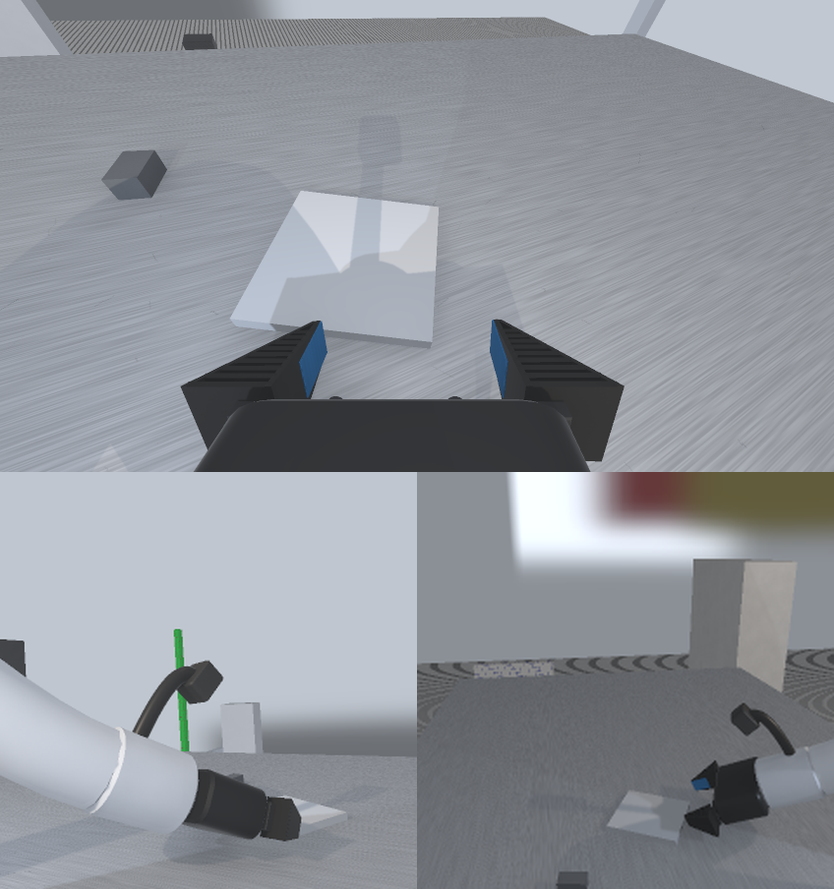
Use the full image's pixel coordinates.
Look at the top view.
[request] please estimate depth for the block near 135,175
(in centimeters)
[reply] The depth is 19.0 centimeters.
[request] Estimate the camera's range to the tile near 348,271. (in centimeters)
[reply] It's 16.4 centimeters away.
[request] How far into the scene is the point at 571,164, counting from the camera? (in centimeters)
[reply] Around 27.4 centimeters.
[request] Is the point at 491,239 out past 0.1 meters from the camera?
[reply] yes
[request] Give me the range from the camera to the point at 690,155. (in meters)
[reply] Approximately 0.305 meters.
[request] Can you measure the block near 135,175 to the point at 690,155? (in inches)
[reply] approx 18.9 inches
